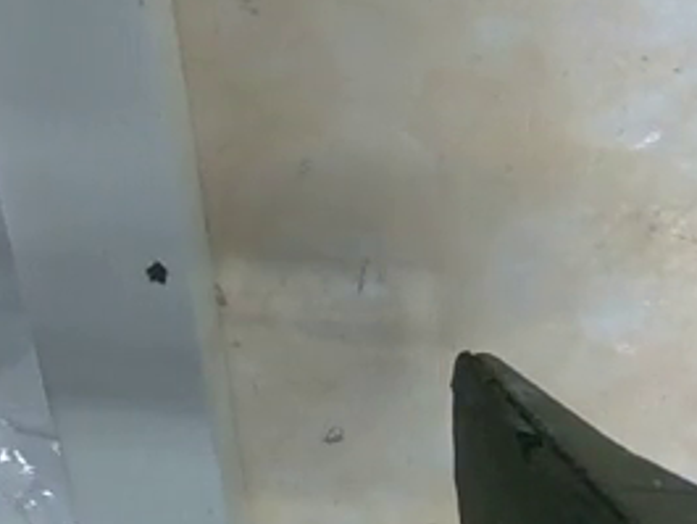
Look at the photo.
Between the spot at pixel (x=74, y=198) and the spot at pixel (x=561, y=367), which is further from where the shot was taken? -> Seen from the camera, of the spot at pixel (x=561, y=367) and the spot at pixel (x=74, y=198) the further one is the spot at pixel (x=561, y=367).
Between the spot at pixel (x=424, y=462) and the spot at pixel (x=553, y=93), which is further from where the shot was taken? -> Seen from the camera, of the spot at pixel (x=553, y=93) and the spot at pixel (x=424, y=462) the further one is the spot at pixel (x=424, y=462).
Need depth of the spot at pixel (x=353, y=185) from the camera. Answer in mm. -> The spot at pixel (x=353, y=185) appears at a camera distance of 147 millimetres.
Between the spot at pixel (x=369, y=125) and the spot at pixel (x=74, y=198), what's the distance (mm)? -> Straight-line distance, the spot at pixel (x=369, y=125) to the spot at pixel (x=74, y=198): 38 millimetres.
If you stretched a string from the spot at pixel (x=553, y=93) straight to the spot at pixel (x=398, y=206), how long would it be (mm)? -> The distance separating the spot at pixel (x=553, y=93) and the spot at pixel (x=398, y=206) is roughly 24 millimetres.
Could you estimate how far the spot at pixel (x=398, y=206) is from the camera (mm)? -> Looking through the camera, the spot at pixel (x=398, y=206) is about 148 millimetres away.
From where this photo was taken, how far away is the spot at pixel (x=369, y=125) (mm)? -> From the lens, the spot at pixel (x=369, y=125) is about 142 millimetres away.
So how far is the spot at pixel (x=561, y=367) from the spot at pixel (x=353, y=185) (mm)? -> The real-world distance between the spot at pixel (x=561, y=367) and the spot at pixel (x=353, y=185) is approximately 40 millimetres.
